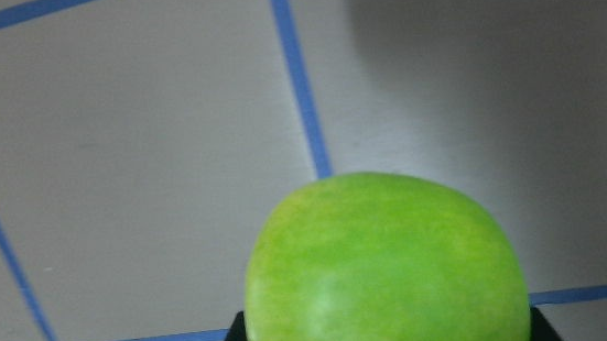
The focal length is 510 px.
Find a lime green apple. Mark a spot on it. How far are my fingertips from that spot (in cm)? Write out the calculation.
Where the fingertips would meet: at (385, 328), depth ≈ 16.0 cm
Lime green apple: at (388, 297), depth ≈ 11.0 cm
Ahead = object depth − fingertip depth = 11.0 − 16.0 = -5.0 cm
Right of the fingertips ≈ -0.3 cm
Down from the fingertips ≈ -2.5 cm
Distance = √(ahead² + right² + down²) = √((-5.0)² + (-0.3)² + (-2.5)²) = 5.6 cm
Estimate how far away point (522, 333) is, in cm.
12.7
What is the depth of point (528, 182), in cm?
29.5
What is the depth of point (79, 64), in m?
0.287
